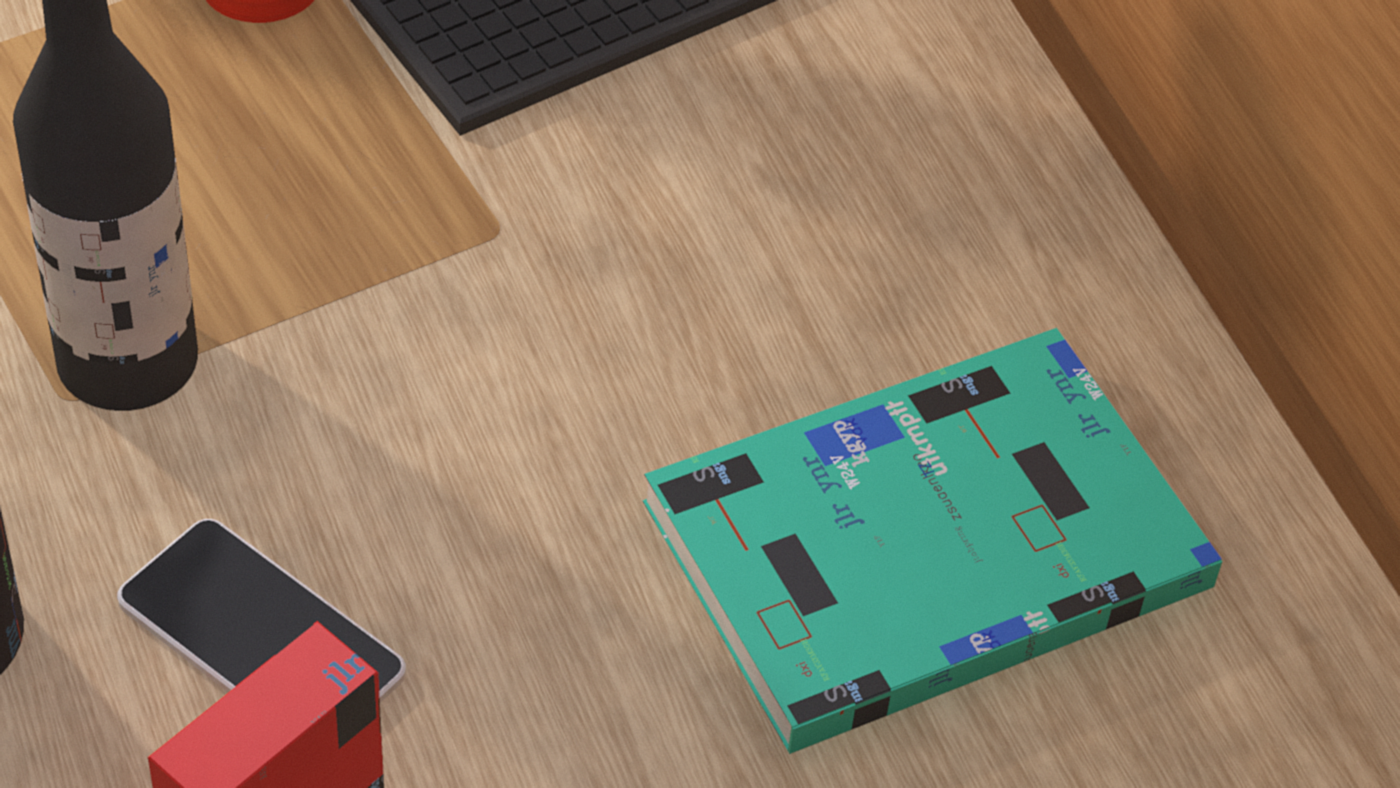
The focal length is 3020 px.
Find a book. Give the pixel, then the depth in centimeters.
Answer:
(926, 537), 155.0 centimeters

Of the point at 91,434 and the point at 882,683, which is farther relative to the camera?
the point at 91,434

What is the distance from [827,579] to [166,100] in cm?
40.7

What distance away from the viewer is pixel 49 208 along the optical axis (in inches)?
58.51

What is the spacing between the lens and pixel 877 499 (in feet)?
5.129

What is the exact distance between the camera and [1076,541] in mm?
1553

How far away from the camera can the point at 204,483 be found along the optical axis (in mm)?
1576

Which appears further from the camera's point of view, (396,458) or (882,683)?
(396,458)

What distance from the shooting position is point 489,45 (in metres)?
1.769

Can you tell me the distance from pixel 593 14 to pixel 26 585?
0.496 metres

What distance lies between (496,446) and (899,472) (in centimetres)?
21.4

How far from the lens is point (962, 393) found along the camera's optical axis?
63.41 inches

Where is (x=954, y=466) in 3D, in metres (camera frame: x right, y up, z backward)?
(0.133, -0.038, -1.579)

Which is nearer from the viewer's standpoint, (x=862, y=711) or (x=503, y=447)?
(x=862, y=711)

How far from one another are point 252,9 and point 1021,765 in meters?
0.651

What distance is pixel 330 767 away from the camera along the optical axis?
51.48 inches

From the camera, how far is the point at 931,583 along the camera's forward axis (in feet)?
5.025

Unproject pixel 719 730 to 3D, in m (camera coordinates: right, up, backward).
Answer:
(0.010, -0.167, -1.498)
